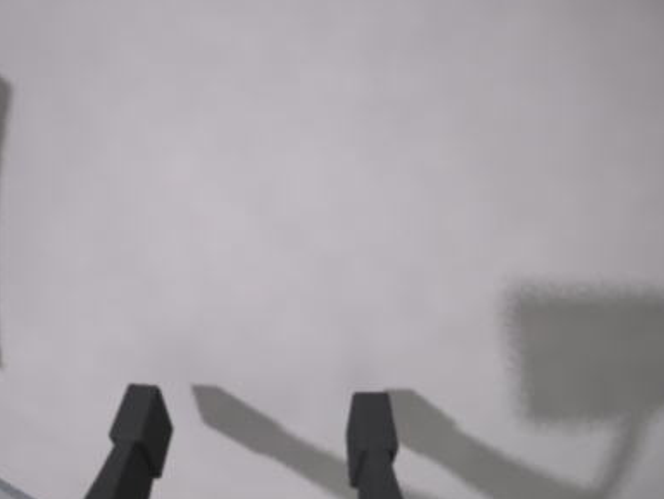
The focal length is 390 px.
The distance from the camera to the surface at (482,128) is 6.8 centimeters.
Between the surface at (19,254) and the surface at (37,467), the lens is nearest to the surface at (19,254).
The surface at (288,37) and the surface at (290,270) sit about 4.6 centimeters from each other.
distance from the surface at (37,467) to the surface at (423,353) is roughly 19.4 centimeters
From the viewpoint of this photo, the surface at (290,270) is 8.2 centimeters away.
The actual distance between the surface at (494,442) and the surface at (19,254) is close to 15.6 centimeters.
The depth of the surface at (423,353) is 9.5 centimeters.
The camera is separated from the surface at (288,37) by 6.0 centimeters.
